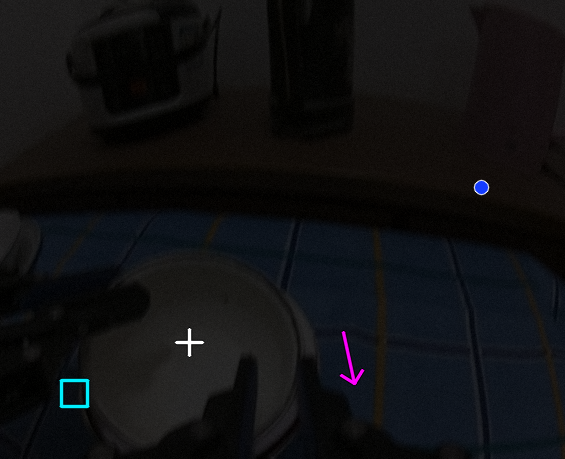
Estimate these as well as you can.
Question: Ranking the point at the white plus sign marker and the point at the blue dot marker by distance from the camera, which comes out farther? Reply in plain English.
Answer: Farther: the point at the blue dot marker

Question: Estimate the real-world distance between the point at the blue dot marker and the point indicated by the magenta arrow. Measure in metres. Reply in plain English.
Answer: Looks like 0.263 metres.

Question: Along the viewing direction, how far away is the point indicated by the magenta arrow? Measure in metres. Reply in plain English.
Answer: The depth is 0.184 metres.

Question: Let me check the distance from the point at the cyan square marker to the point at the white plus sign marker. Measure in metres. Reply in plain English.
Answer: I get 0.111 metres.

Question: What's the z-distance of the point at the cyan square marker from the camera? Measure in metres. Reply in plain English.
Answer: 0.173 metres or so.

